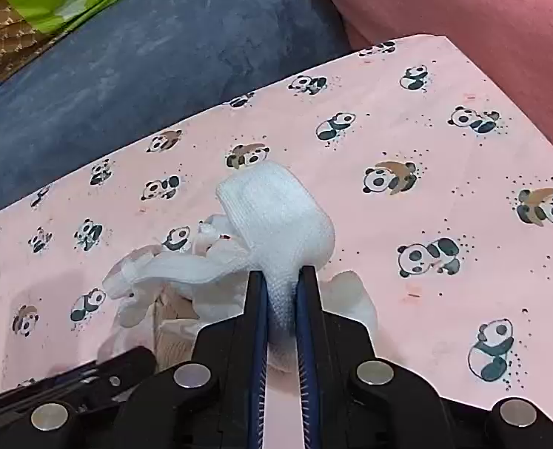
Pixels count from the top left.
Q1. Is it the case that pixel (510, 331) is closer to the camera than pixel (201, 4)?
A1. Yes

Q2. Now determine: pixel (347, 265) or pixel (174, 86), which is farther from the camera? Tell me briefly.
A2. Of pixel (347, 265) and pixel (174, 86), the one sitting further away is pixel (174, 86).

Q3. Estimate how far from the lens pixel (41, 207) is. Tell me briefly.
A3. Pixel (41, 207) sits 0.421 metres from the camera.

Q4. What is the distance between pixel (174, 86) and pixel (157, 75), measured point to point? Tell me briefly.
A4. distance from pixel (174, 86) to pixel (157, 75) is roughly 0.029 metres

